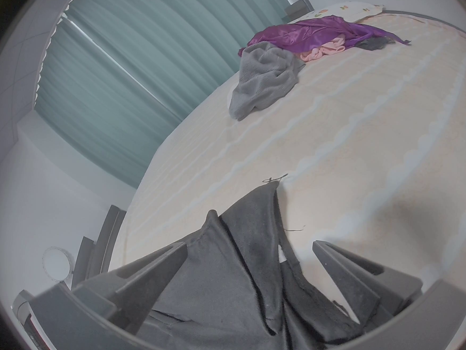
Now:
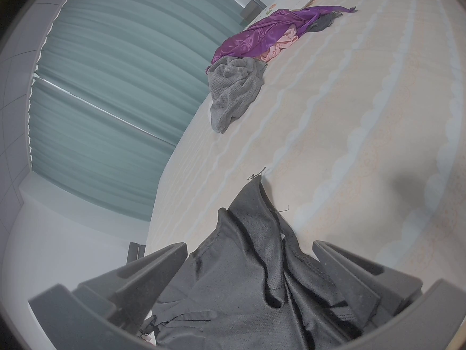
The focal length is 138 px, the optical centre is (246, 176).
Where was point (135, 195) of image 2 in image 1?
[128, 159]
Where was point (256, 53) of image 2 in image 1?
[297, 50]
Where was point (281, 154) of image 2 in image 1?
[308, 165]
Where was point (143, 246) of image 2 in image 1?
[123, 212]
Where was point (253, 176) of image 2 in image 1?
[270, 180]
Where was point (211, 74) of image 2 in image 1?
[246, 55]
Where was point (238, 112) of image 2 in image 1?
[263, 104]
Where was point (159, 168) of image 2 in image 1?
[159, 138]
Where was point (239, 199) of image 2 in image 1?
[247, 201]
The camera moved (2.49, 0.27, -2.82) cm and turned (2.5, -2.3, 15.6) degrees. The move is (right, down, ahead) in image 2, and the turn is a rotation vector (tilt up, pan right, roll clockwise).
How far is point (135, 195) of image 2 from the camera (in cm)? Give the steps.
In image 1: (128, 159)
Lens distortion: too large to triangulate
Depth by eye ≈ 174.3 cm
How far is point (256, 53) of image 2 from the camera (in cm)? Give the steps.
In image 1: (297, 50)
Lens distortion: too large to triangulate
Depth by eye ≈ 31.9 cm
